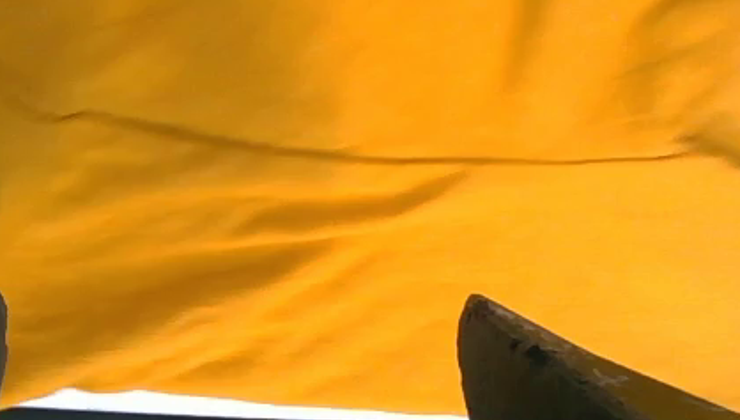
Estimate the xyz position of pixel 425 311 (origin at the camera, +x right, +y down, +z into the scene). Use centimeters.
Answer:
(1.6, 3.0, 23.5)

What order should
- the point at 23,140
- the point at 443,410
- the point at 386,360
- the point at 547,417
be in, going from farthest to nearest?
the point at 443,410 > the point at 386,360 > the point at 23,140 > the point at 547,417

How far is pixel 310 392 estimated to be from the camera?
0.23m

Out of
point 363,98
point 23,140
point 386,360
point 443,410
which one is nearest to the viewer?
point 23,140

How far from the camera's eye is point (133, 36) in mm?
153

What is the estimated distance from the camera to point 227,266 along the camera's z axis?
192 mm

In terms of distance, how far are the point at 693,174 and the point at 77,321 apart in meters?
0.19

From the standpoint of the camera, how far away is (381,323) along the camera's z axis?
22.9 cm

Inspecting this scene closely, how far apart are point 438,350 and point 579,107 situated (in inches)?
3.31

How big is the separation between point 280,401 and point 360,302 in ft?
0.13

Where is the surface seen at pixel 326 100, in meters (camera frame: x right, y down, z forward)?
(-0.011, -0.026, 0.183)

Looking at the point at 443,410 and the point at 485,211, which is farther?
the point at 443,410

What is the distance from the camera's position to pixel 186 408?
0.21 m

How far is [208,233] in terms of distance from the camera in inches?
7.26

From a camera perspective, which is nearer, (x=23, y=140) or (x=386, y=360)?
(x=23, y=140)

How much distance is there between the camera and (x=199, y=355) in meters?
0.20

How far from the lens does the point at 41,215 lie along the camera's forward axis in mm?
161

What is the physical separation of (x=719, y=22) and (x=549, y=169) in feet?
0.20

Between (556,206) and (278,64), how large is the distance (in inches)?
4.14

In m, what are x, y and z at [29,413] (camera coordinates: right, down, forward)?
(-0.091, 0.055, 0.190)

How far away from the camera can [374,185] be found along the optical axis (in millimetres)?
202

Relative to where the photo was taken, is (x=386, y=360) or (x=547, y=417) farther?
(x=386, y=360)

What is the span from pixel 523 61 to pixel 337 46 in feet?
0.18
